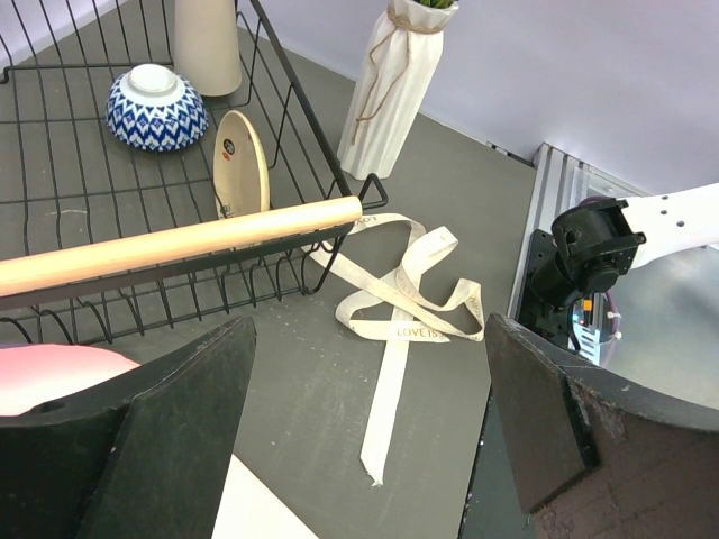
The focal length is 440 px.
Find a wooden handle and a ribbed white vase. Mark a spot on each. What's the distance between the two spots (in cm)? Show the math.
Wooden handle: at (56, 268), depth ~ 23.8 cm
Ribbed white vase: at (402, 56), depth ~ 45.2 cm
Difference in the image plane ~ 30.3 cm
Depth difference = 45.2 - 23.8 = 21.4 cm
Straight-line distance = sqrt(difference in the image plane**2 + depth difference**2) = sqrt(30.3**2 + 21.4**2) = 37.1 cm
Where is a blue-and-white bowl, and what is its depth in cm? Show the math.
Location: (155, 109)
Edge pixels: (157, 65), (157, 151)
Apparent size = 151 - 65 = 86 px
True size ~ 9.7 cm
Depth = focal length * true size / apparent size = 440 * 9.7 / 86 = 49.6 cm
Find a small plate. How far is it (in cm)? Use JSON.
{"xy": [240, 165], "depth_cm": 45.2}
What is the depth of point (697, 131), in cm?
67.1
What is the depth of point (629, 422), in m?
0.066
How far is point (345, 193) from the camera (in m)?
0.380
